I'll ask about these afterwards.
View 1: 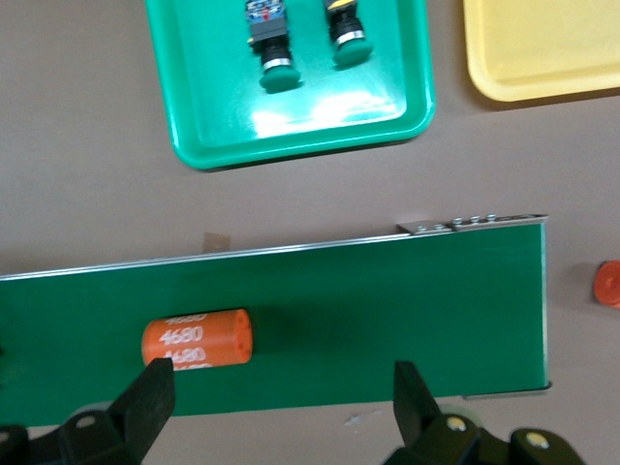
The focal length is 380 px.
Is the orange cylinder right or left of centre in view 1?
left

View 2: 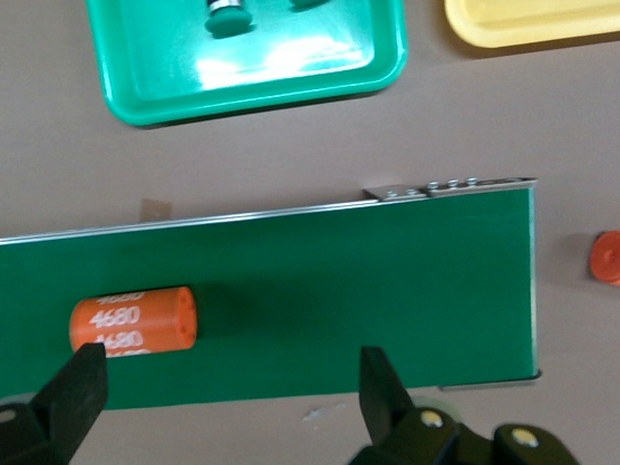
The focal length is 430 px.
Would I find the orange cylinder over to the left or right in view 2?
left

